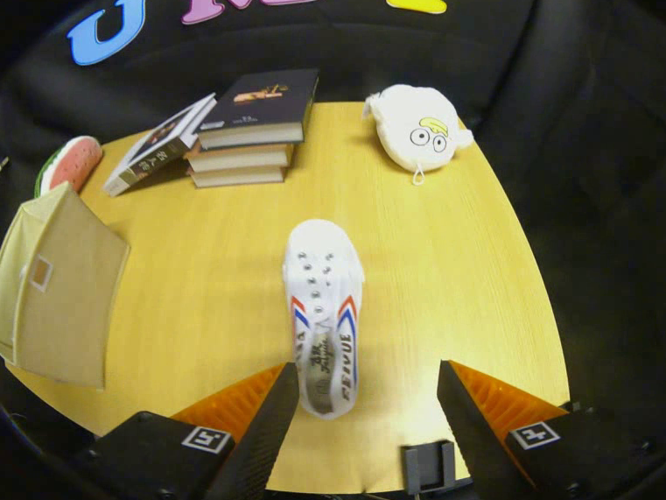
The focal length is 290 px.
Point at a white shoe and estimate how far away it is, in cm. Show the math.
Pixel: (321, 270)
Edges: (293, 322), (357, 314)
Span in pixels = √((357 - 293)² + (322 - 314)²) = 64 px
Real span ≈ 6.4 cm
Depth = focal length · real span / span in pixels = 290 · 6.4 / 64 = 29.0 cm
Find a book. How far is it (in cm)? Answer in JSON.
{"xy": [259, 116], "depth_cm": 34.3}
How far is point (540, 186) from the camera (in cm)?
73.3
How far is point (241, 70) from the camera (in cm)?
53.1
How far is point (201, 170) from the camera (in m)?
0.385
